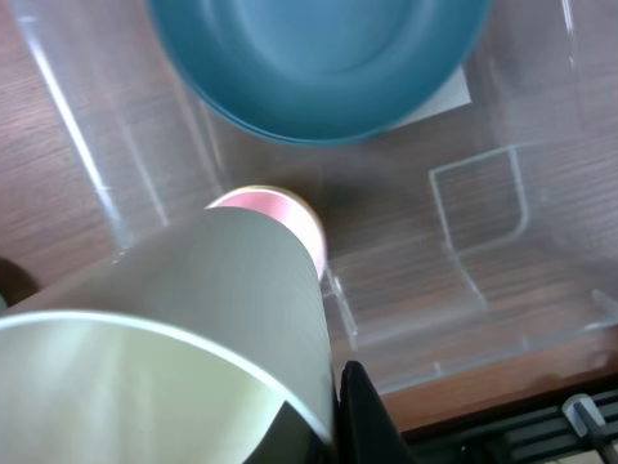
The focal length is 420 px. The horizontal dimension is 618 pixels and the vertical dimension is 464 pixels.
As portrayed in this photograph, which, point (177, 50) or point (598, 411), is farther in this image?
point (598, 411)

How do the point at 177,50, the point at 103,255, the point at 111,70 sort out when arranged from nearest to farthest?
the point at 177,50
the point at 111,70
the point at 103,255

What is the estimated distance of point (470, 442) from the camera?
0.363 metres

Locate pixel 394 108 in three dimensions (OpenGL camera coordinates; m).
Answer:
(0.060, 0.085, -0.286)

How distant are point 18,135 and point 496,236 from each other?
39.4cm

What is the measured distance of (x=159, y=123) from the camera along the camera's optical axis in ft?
1.102

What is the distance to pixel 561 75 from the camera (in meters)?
0.310

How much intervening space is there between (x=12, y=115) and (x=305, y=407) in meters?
0.377

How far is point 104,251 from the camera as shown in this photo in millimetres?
360

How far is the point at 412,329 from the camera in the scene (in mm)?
362

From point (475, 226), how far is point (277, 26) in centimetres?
22.1

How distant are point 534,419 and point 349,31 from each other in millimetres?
365

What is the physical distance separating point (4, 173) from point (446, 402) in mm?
425

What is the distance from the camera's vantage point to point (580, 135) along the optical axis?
0.319 meters

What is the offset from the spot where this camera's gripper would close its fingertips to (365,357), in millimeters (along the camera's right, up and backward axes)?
(45, -78, -275)

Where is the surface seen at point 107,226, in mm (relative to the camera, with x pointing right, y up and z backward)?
(-165, 5, -356)

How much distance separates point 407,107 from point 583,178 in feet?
0.560

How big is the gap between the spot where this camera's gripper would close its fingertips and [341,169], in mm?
256

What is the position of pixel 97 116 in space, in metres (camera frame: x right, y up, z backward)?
(-0.165, 0.090, -0.337)

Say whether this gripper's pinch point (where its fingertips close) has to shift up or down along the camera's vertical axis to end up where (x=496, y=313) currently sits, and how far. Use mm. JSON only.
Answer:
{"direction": "down", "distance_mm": 38}

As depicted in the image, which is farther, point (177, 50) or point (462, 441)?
point (462, 441)

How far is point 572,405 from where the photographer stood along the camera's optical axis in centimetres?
35.0

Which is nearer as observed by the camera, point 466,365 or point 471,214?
point 471,214

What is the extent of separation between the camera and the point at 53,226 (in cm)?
35.8

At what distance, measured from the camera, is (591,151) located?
0.321 m

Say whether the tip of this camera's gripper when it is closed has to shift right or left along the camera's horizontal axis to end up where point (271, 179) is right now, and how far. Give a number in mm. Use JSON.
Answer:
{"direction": "left", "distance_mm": 36}

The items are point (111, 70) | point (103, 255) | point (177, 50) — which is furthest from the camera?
point (103, 255)
